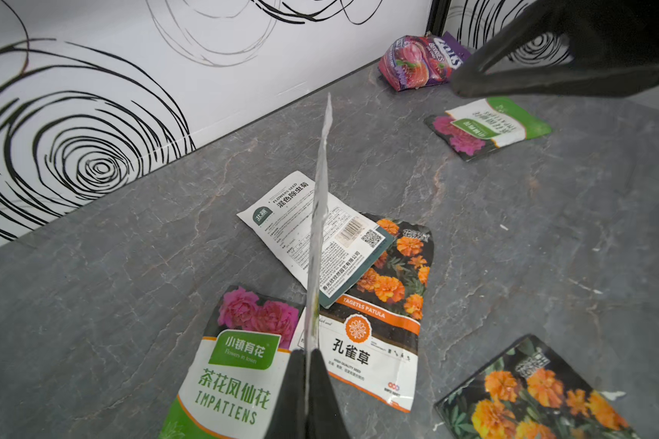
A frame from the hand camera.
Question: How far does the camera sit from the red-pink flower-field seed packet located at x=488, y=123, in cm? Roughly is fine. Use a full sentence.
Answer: The distance from the camera to the red-pink flower-field seed packet located at x=488, y=123 is 39 cm.

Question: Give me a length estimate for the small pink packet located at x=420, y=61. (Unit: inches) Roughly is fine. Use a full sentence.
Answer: From one end to the other, the small pink packet located at x=420, y=61 is roughly 7 in.

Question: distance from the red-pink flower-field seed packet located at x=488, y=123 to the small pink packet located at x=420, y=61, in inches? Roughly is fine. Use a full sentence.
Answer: Measured point to point, the red-pink flower-field seed packet located at x=488, y=123 and the small pink packet located at x=420, y=61 are 7 in apart.

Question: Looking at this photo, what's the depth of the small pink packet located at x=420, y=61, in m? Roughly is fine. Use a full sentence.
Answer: From the lens, the small pink packet located at x=420, y=61 is about 0.47 m away.

